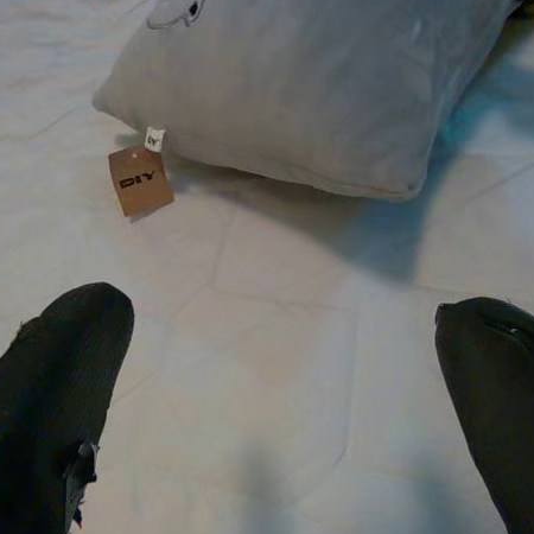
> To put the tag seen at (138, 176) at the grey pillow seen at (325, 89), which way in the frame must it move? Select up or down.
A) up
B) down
A
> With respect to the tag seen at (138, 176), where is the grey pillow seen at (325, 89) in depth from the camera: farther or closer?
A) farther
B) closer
B
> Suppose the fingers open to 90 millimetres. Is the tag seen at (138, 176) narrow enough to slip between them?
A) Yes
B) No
A
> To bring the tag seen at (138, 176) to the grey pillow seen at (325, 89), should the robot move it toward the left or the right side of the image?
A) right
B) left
A
